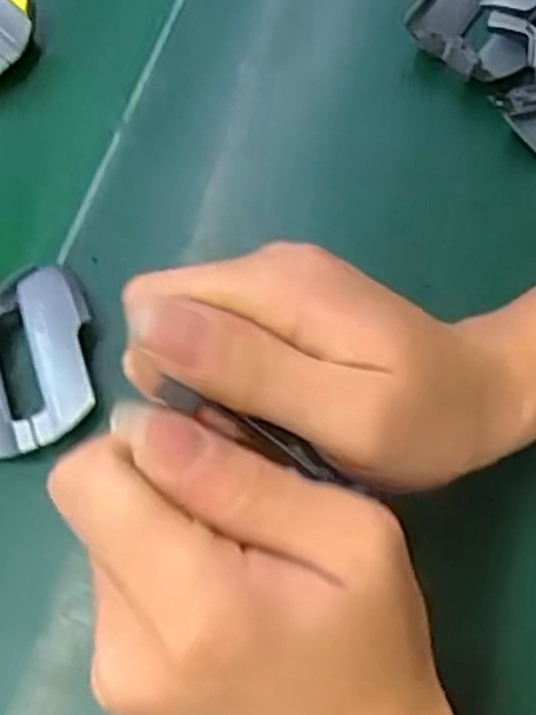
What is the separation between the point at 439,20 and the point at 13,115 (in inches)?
8.62

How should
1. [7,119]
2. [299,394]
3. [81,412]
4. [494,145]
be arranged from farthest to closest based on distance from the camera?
[7,119] > [494,145] > [81,412] > [299,394]

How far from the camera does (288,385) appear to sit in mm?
211

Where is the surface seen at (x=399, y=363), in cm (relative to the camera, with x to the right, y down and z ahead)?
(3.4, 0.2, 21.4)

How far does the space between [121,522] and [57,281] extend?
181mm

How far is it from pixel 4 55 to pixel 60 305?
0.149 m

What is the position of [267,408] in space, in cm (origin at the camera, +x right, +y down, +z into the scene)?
(0.0, 1.3, 21.3)

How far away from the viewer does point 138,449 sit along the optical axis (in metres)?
0.191

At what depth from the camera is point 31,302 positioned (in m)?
0.344

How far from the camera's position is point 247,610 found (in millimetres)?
183

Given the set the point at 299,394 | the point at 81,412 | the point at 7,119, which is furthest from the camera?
the point at 7,119

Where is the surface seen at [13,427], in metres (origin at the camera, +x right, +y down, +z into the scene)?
(-0.094, 0.026, 0.322)

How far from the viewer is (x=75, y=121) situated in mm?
447

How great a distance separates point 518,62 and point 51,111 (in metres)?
0.240

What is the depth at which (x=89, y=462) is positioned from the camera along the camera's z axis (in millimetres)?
191

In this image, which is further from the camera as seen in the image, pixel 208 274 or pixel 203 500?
pixel 208 274

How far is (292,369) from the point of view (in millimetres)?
212

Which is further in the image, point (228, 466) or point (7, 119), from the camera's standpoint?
point (7, 119)

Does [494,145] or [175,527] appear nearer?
[175,527]

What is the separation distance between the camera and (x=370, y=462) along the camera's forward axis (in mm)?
219

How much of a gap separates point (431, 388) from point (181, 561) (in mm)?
79

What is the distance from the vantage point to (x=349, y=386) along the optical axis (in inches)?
8.39

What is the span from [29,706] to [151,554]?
139 mm
